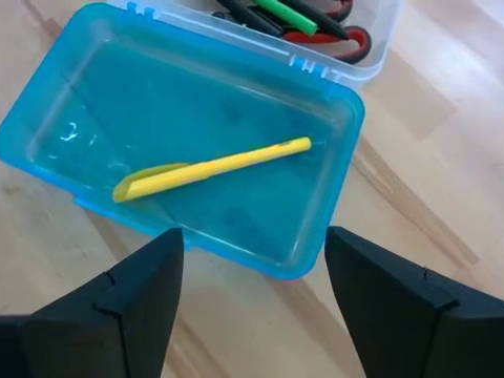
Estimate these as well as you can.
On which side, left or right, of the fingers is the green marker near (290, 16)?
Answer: right
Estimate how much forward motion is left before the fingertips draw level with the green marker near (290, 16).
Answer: 19.4 cm
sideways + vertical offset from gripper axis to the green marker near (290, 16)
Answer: right 3.4 cm and up 8.8 cm
